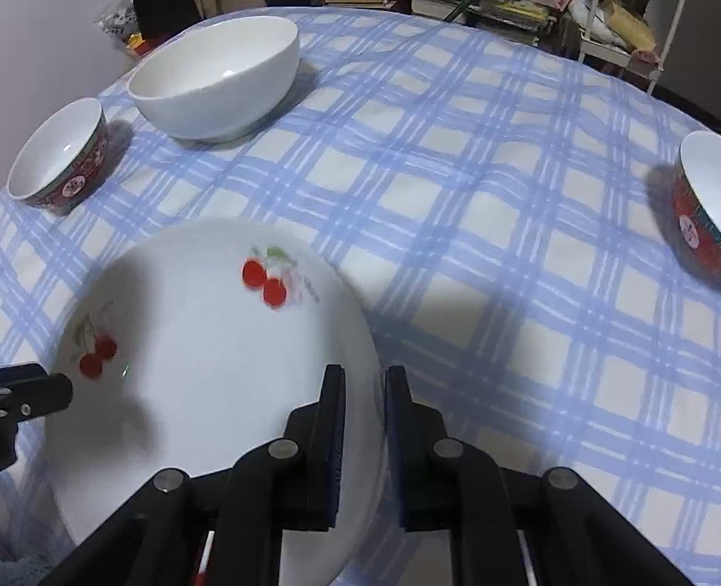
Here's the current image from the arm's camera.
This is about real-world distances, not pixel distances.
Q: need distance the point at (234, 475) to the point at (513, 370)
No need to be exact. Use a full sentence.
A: The segment joining the point at (234, 475) and the point at (513, 370) has a length of 14 centimetres.
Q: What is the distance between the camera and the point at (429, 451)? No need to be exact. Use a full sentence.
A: Looking through the camera, the point at (429, 451) is about 8 centimetres away.
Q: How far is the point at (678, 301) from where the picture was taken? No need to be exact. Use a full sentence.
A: The z-distance from the camera to the point at (678, 301) is 16 centimetres.
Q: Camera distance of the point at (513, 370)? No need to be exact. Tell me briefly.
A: The point at (513, 370) sits 16 centimetres from the camera.
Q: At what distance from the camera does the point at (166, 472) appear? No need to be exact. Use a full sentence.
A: The distance between the lens and the point at (166, 472) is 7 centimetres.
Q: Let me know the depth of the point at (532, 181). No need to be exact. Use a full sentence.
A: The point at (532, 181) appears at a camera distance of 21 centimetres.
